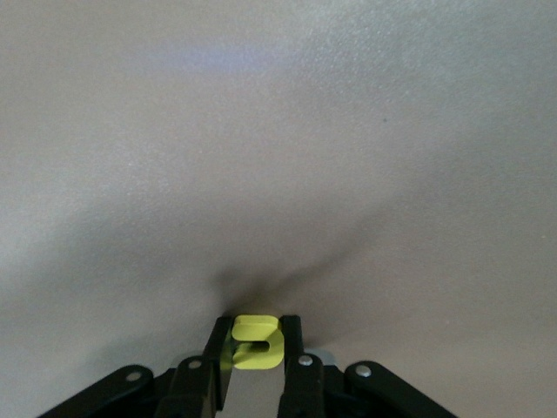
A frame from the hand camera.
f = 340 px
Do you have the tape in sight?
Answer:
No
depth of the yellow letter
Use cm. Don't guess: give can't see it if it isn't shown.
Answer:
15.7 centimeters
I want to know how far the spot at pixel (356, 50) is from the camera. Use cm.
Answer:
13.0 centimeters
